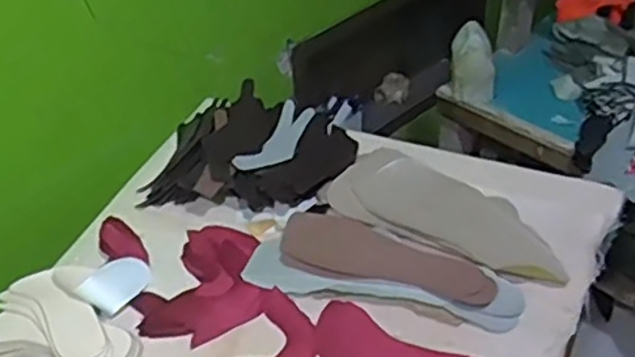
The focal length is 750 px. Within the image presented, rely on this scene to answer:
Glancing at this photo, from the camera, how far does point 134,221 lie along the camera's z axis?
98.7cm

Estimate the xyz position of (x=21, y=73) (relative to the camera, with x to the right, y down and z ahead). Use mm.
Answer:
(-467, -166, 1183)

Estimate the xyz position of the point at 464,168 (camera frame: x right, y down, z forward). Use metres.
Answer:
(0.194, -0.014, 1.009)

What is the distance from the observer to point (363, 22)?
72.72 inches

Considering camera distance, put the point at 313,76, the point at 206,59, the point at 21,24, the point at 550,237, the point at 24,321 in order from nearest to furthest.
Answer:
the point at 24,321 < the point at 550,237 < the point at 21,24 < the point at 206,59 < the point at 313,76

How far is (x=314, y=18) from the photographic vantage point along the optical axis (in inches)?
63.45

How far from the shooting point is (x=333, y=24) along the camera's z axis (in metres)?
1.69

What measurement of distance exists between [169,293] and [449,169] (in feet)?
1.31

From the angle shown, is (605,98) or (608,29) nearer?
(605,98)

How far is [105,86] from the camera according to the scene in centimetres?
125.4

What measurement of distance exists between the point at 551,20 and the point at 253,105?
0.71 m

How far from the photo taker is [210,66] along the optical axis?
1.45m

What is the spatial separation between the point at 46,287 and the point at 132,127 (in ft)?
1.63

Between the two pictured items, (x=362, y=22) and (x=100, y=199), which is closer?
(x=100, y=199)

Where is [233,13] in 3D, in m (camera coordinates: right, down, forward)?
(-0.167, -0.328, 1.508)

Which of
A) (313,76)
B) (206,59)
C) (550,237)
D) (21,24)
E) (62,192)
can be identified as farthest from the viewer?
(313,76)

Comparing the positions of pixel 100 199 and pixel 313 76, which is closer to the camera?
pixel 100 199

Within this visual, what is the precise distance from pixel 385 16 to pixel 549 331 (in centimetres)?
120.8

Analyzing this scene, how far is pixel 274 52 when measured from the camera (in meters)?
1.54

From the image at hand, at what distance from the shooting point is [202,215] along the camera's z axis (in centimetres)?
100.2

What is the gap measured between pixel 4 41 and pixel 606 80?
3.177 ft

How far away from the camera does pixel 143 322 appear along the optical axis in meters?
0.87

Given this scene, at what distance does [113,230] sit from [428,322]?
16.69 inches
